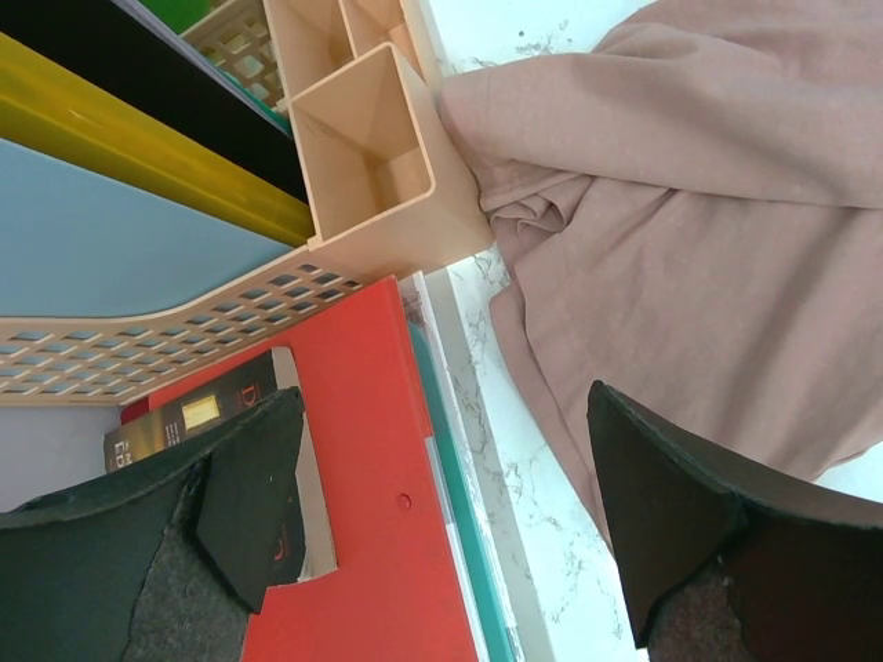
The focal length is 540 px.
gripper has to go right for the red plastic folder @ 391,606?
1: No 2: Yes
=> 1
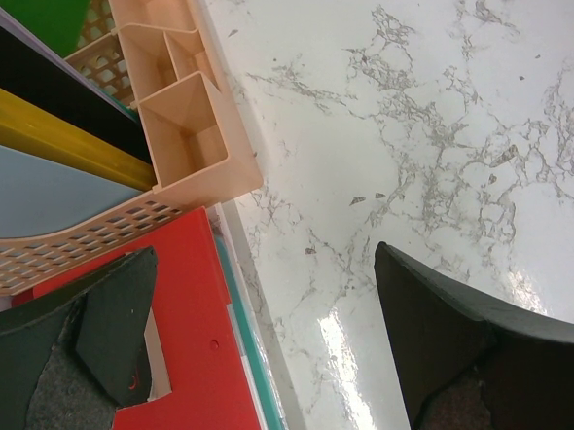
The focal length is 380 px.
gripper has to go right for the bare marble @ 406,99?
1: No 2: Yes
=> 2
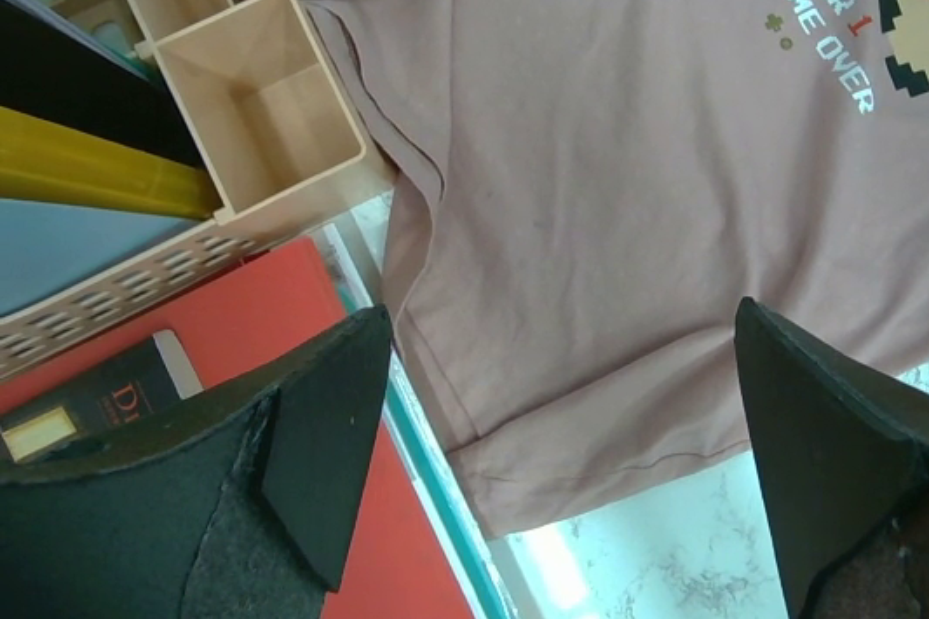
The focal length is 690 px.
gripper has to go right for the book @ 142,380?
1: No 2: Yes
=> 1
